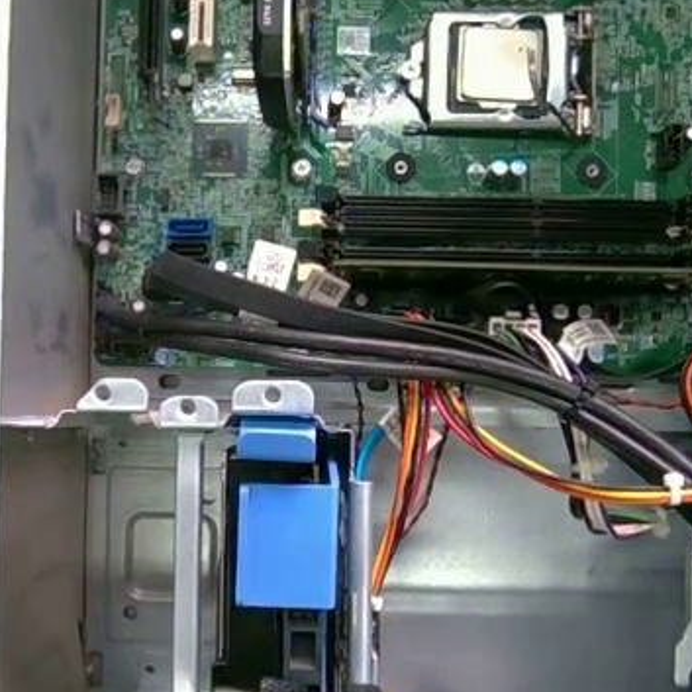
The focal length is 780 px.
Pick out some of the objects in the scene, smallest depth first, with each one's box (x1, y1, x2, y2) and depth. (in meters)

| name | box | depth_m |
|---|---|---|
| bright blue plastic part | [235, 418, 318, 463] | 0.159 |
| bright blue plastic part | [235, 467, 341, 610] | 0.163 |
| black RAM slot | [327, 196, 692, 251] | 0.296 |
| silver CPU processor | [400, 12, 594, 135] | 0.299 |

